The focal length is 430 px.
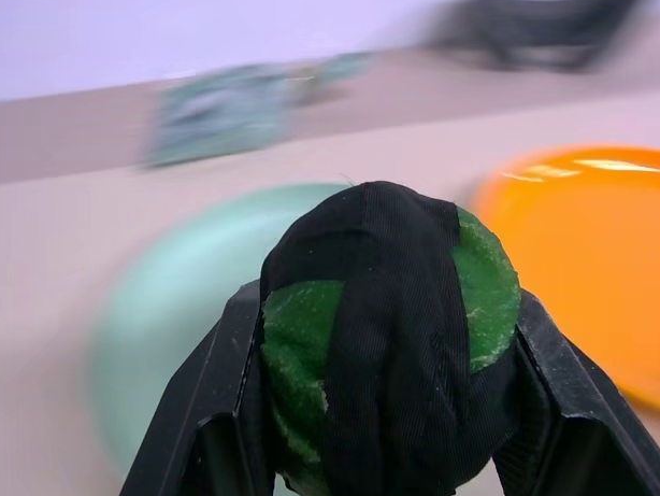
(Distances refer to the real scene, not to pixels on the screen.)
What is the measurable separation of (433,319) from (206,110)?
0.383m

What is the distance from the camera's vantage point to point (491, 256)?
2.71 inches

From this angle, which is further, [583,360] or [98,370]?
[98,370]

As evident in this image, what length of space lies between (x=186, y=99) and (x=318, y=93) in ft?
0.428

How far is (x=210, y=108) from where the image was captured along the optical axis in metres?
0.394

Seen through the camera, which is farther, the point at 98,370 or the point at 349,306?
the point at 98,370

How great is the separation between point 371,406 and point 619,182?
29.0 centimetres

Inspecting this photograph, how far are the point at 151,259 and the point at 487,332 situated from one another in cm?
21.1

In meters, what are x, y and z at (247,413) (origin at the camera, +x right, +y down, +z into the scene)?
(-0.012, 0.024, 0.060)

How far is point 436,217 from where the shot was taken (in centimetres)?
7.3

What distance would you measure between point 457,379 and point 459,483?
1.6 centimetres

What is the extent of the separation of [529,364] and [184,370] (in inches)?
2.12

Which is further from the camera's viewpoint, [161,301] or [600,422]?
[161,301]

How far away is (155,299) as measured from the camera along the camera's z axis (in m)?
0.222

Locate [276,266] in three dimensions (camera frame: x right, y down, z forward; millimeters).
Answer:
(-9, 3, 73)

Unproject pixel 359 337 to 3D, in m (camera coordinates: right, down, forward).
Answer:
(0.004, 0.012, 0.059)

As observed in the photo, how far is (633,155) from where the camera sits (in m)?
0.276

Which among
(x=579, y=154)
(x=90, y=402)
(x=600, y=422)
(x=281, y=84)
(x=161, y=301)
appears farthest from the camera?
(x=281, y=84)

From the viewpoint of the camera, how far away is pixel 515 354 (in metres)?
0.067

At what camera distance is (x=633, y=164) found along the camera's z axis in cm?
27.7

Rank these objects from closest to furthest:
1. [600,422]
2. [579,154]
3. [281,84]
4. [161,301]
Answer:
[600,422] < [161,301] < [579,154] < [281,84]

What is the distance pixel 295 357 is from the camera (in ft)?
0.209

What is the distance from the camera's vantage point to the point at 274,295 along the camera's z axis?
0.228 feet
